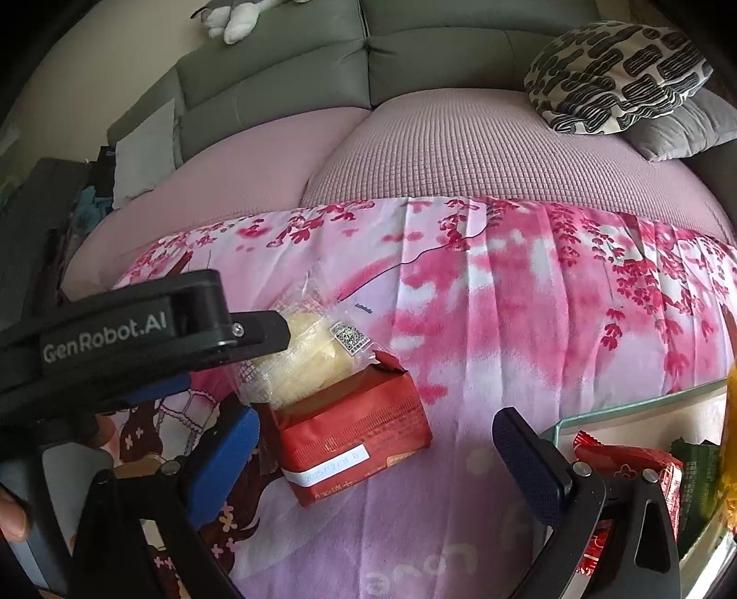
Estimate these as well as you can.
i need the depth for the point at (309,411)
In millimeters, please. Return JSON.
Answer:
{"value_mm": 111}
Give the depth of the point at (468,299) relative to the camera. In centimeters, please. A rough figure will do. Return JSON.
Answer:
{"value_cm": 17}
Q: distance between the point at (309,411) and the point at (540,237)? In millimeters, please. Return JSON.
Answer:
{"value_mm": 200}
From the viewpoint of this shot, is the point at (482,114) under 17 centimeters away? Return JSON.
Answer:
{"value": false}
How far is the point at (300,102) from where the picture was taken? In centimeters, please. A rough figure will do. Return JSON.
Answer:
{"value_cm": 62}
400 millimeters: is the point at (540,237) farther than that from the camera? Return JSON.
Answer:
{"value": false}
